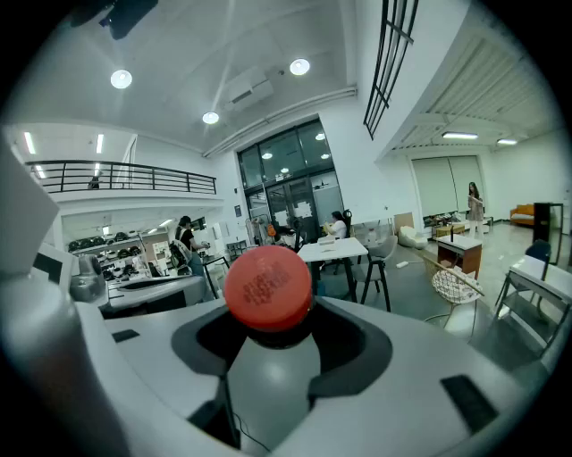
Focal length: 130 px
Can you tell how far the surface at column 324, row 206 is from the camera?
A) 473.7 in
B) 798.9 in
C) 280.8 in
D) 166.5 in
D) 166.5 in

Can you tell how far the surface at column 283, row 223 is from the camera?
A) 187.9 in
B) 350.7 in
A) 187.9 in

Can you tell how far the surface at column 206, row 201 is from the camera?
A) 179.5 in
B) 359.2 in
A) 179.5 in

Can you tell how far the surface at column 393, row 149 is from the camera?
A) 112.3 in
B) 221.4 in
A) 112.3 in

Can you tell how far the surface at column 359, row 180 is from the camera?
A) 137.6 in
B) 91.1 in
A) 137.6 in

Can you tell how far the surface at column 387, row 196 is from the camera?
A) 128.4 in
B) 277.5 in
A) 128.4 in

